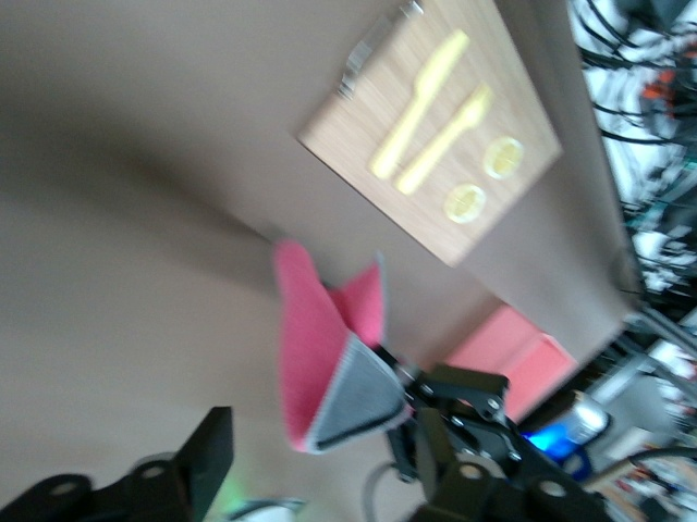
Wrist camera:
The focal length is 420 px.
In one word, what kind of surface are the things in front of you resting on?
Table
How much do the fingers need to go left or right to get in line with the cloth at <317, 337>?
1.7 cm left.
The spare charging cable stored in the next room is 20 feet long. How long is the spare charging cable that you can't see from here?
20 feet long
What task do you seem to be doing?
Handling or folding a cloth
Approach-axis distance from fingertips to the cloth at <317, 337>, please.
Roughly 16.8 cm.
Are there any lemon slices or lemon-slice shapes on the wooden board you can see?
Yes, there are two of them on the board.
